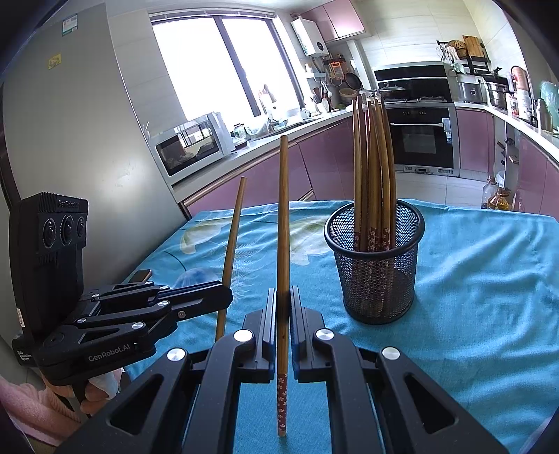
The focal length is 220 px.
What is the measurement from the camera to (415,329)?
16.7cm

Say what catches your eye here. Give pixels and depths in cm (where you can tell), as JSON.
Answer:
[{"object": "holder", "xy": [376, 265], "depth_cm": 14.9}, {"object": "microwave", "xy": [190, 143], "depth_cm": 86.8}, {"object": "fridge", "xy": [87, 122]}, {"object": "window", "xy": [223, 63]}]

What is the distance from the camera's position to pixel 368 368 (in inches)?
2.47

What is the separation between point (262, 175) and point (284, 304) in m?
0.95

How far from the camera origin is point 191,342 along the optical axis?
249mm

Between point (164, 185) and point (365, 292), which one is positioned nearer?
point (365, 292)

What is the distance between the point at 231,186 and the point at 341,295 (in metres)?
0.76

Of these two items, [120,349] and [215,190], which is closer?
[120,349]

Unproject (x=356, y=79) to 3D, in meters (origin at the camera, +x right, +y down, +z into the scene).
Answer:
(0.952, -2.040, 2.004)

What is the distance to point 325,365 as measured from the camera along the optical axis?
0.223ft

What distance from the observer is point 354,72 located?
1.99 meters

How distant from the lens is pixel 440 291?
18.4cm

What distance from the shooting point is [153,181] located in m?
0.56

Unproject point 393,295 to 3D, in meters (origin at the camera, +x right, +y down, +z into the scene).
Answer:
(0.101, 0.048, 0.169)

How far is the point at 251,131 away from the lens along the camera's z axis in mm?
1487

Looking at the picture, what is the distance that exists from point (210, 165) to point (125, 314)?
101.3cm

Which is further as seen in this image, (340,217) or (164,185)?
(164,185)

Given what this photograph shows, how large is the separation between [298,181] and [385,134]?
102.8cm
